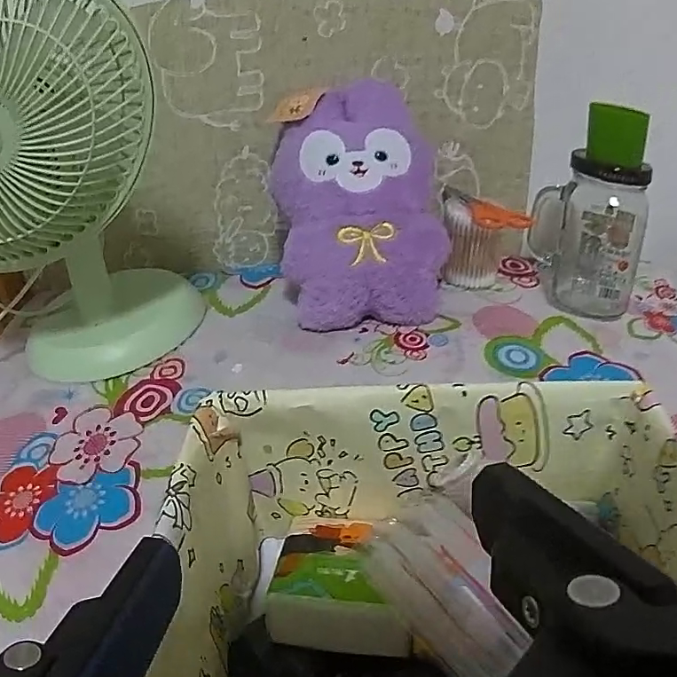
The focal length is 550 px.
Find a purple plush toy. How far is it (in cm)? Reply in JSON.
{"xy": [350, 180], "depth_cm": 40.4}
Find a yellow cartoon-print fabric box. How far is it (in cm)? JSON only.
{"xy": [267, 460], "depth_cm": 23.2}
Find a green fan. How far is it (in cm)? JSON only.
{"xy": [5, 104], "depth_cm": 22.7}
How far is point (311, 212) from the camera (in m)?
0.41
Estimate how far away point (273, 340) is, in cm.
43.3
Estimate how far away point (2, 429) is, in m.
0.35
